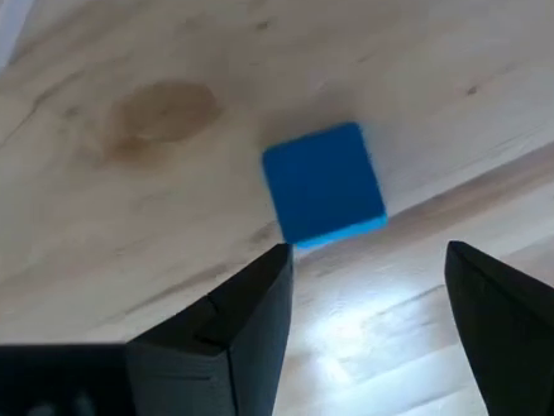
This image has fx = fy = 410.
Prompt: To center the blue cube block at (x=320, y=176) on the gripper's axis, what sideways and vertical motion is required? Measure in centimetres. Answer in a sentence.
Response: Move 1.5 cm to the left and 1.8 cm up to align with the blue cube block at (x=320, y=176).

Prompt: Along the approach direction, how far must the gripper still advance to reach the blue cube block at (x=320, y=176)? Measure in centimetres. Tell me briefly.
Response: Around 1.4 cm to go.

